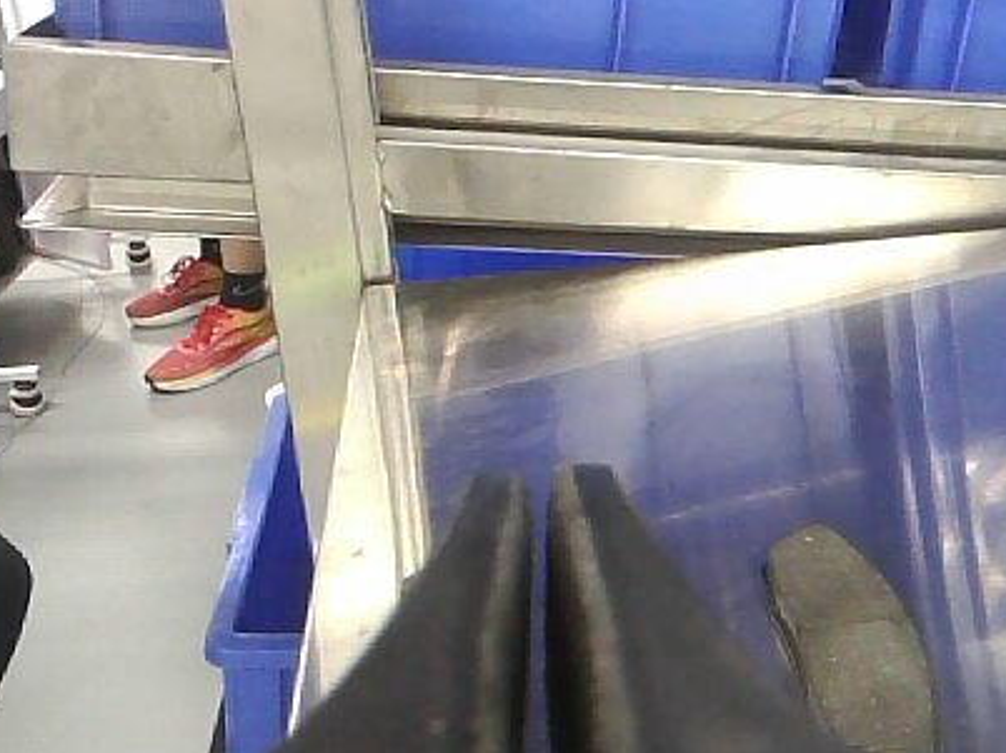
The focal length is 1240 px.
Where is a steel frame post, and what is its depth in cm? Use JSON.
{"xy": [304, 73], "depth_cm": 59.9}
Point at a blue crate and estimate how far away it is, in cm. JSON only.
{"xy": [261, 574], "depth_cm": 88.9}
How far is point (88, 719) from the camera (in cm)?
150.9
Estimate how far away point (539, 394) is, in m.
0.515
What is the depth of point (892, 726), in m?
0.315
